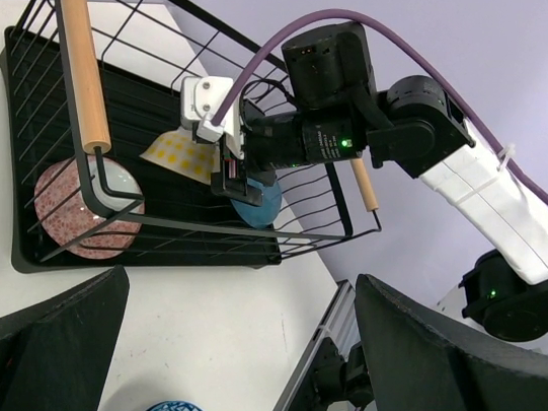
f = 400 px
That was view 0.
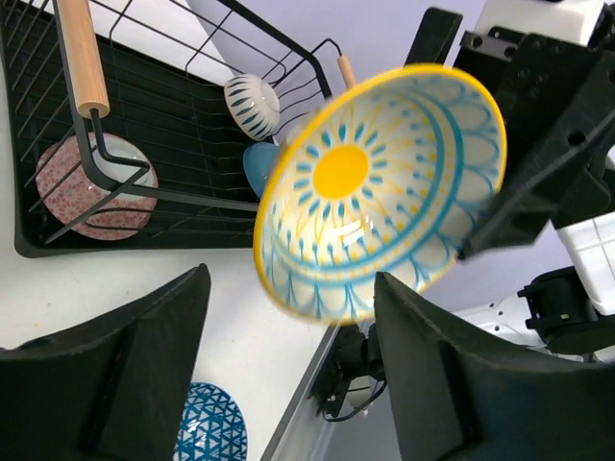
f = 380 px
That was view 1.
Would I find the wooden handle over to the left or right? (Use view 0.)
left
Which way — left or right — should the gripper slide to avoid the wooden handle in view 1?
right
